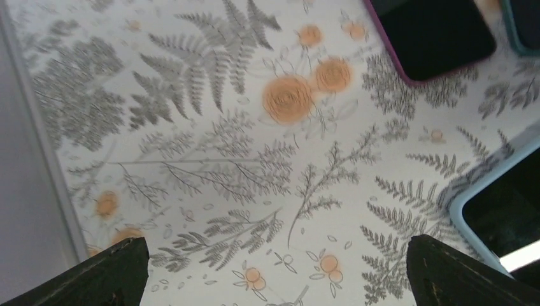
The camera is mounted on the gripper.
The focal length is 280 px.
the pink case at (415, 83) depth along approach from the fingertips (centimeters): 14.0
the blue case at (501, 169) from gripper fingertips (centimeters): 18.2
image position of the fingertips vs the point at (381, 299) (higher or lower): higher
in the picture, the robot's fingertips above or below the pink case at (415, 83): below
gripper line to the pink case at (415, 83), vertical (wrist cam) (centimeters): 3.1 up
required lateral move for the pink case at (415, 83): right
